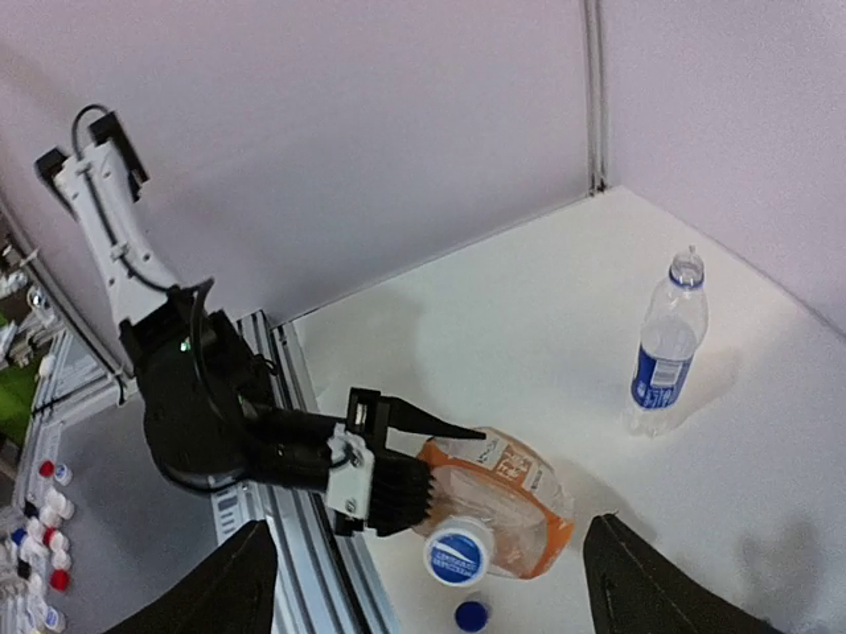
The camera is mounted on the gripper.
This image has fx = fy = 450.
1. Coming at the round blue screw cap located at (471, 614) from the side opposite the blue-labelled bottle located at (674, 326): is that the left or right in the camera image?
left
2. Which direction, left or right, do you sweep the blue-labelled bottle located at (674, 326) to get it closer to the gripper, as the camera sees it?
left
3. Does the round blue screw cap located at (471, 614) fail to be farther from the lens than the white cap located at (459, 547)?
no
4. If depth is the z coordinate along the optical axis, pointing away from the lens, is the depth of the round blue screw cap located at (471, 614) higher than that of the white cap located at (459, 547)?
yes
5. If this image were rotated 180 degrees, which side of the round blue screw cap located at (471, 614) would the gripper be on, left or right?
right
